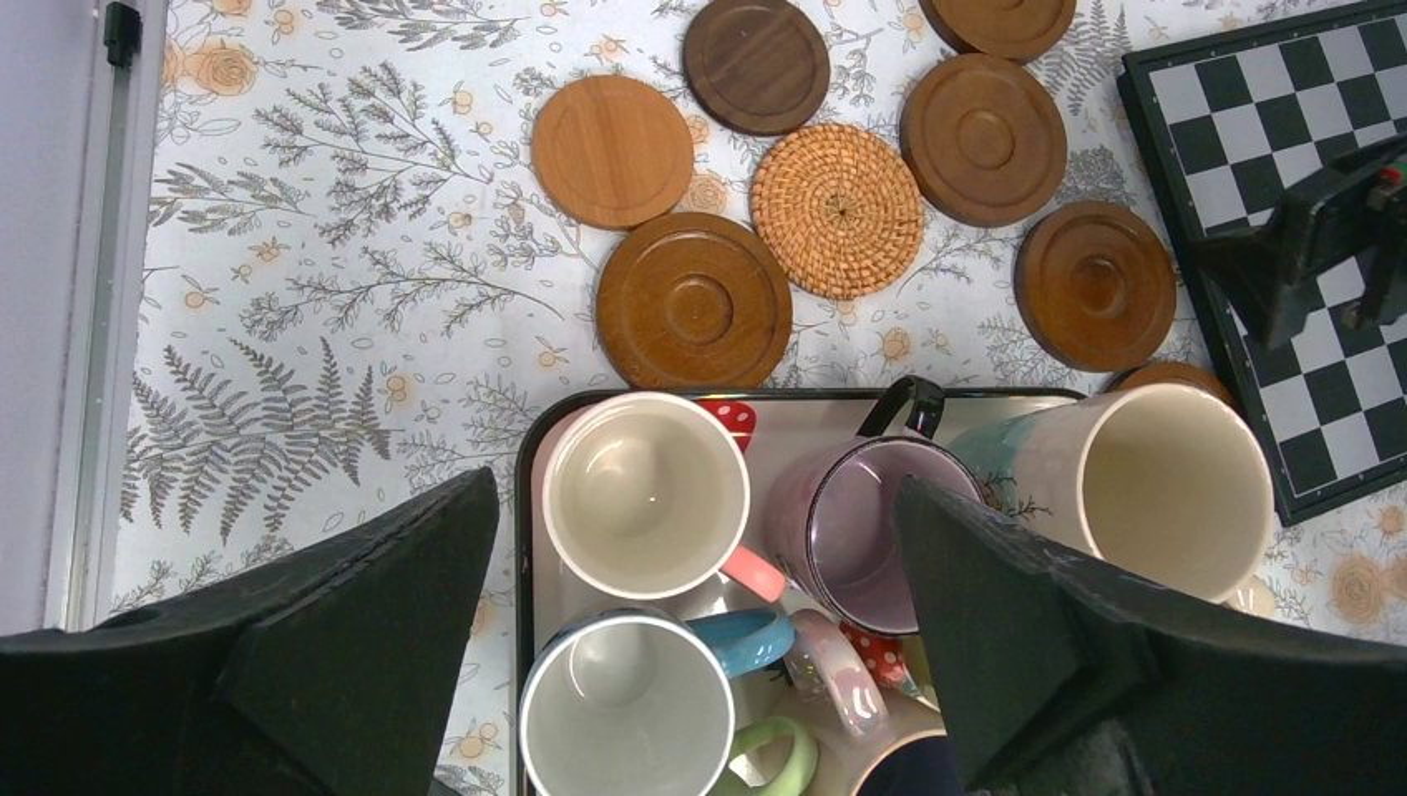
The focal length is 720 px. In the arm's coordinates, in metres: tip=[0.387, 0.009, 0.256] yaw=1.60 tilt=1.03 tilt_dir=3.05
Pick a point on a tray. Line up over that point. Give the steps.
Tray: at (808, 418)
Spot straight below the gripper: (618, 505)
Error right in the image: about 0.106 m
Error up in the image: about 0.049 m
Image right, in the arm's axes = (cos(yaw), sin(yaw)) = (cos(1.60), sin(1.60)) = (-0.029, 1.000)
Image up, in the arm's axes = (-sin(yaw), cos(yaw)) = (-1.000, -0.029)
Move = error right * image right + error up * image up = 0.106 * (-0.029, 1.000) + 0.049 * (-1.000, -0.029) = (-0.052, 0.105) m
Target = tip + move = (0.387, 0.009) + (-0.052, 0.105) = (0.335, 0.114) m
Distance to move = sqrt((-0.052)^2 + 0.105^2) = 0.117 m
Lined up before moving (within 0.02 m)? 0.117 >= 0.02, so no
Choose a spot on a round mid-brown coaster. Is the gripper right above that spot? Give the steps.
Round mid-brown coaster: at (837, 206)
Spot straight below the gripper: (618, 505)
Error right in the image: about 0.126 m
Error up in the image: about 0.175 m
Image right, in the arm's axes = (cos(yaw), sin(yaw)) = (cos(1.60), sin(1.60)) = (-0.029, 1.000)
Image up, in the arm's axes = (-sin(yaw), cos(yaw)) = (-1.000, -0.029)
Move = error right * image right + error up * image up = 0.126 * (-0.029, 1.000) + 0.175 * (-1.000, -0.029) = (-0.179, 0.121) m
Target = tip + move = (0.387, 0.009) + (-0.179, 0.121) = (0.208, 0.130) m
Distance to move = sqrt((-0.179)^2 + 0.121^2) = 0.216 m
Lined up (within 0.02 m)? 0.216 >= 0.02, so no
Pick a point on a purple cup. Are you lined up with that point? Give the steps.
Purple cup: at (833, 543)
Spot straight below the gripper: (618, 505)
Error right in the image: about 0.120 m
Error up in the image: about -0.021 m
Image right, in the arm's axes = (cos(yaw), sin(yaw)) = (cos(1.60), sin(1.60)) = (-0.029, 1.000)
Image up, in the arm's axes = (-sin(yaw), cos(yaw)) = (-1.000, -0.029)
Move = error right * image right + error up * image up = 0.120 * (-0.029, 1.000) + (-0.021) * (-1.000, -0.029) = (0.018, 0.121) m
Target = tip + move = (0.387, 0.009) + (0.018, 0.121) = (0.405, 0.130) m
Distance to move = sqrt(0.018^2 + 0.121^2) = 0.122 m
Lined up (within 0.02 m)? 0.122 >= 0.02, so no
